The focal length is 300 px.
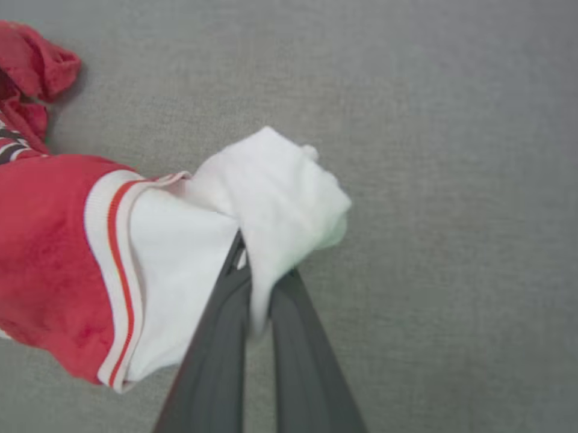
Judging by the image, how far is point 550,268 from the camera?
0.596 feet

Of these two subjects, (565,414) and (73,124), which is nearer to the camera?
(565,414)

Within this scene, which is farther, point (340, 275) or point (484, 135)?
point (484, 135)

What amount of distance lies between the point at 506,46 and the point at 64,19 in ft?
1.20

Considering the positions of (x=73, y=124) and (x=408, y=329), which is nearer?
(x=408, y=329)

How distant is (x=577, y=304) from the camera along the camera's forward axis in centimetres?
17.6

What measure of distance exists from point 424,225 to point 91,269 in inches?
7.31

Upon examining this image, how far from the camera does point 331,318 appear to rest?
0.17 m

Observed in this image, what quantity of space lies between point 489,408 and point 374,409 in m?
0.06

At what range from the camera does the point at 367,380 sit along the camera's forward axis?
163mm

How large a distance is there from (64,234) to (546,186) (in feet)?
0.92

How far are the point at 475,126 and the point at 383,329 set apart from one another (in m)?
0.15

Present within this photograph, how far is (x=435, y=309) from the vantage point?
17.3cm

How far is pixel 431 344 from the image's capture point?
168 mm

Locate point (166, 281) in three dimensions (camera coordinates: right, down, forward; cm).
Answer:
(-5.5, 2.9, 12.6)

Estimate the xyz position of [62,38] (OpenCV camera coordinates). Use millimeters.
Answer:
(-193, -154, 224)

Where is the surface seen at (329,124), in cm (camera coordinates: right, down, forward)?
(2.7, -6.2, 20.1)

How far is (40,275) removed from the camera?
0.14 m

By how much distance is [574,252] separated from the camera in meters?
0.18

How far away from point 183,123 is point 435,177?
0.17m

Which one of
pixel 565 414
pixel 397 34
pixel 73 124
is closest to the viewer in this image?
pixel 565 414

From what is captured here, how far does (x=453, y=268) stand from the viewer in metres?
0.18

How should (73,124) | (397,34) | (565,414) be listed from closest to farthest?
(565,414)
(73,124)
(397,34)
